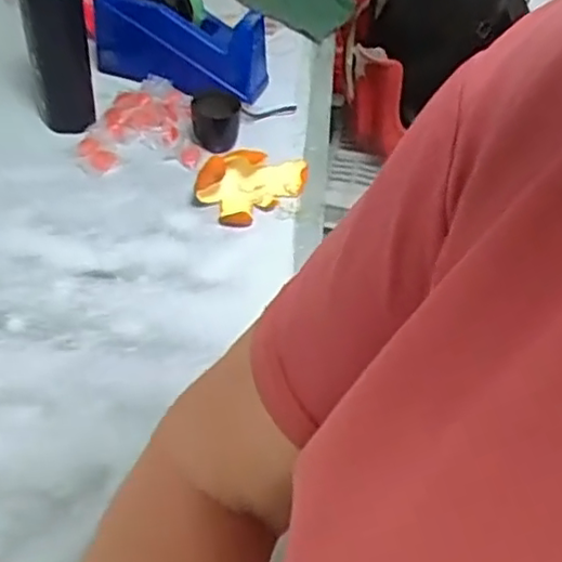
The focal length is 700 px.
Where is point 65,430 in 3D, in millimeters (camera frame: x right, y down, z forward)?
(-155, 108, 503)

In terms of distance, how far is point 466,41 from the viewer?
35.13 inches

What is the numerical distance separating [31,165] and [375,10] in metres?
0.59

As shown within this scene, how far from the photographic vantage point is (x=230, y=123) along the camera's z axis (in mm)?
733

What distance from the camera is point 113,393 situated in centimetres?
52.3

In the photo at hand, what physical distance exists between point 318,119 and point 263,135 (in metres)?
0.07

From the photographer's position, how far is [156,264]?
625 mm

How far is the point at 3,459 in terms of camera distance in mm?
484

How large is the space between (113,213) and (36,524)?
320mm

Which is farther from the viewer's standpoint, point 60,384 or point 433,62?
point 433,62

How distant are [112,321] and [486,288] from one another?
42.7cm

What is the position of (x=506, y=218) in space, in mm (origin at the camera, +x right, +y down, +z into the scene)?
(63, -18, 194)

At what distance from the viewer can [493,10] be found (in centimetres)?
88.3

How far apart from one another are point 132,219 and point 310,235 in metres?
0.17

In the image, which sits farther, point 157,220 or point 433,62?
point 433,62

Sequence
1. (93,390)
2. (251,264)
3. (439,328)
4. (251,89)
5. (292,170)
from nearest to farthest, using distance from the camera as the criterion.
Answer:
1. (439,328)
2. (93,390)
3. (251,264)
4. (292,170)
5. (251,89)

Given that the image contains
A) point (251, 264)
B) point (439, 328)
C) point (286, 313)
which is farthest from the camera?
point (251, 264)

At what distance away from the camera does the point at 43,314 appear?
1.884ft

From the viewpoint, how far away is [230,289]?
24.47 inches

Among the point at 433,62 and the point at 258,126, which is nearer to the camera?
the point at 258,126

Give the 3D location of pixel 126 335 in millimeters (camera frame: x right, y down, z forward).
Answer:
(-125, 44, 565)

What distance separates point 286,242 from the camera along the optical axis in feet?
2.17

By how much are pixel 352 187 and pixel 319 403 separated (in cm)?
71.2
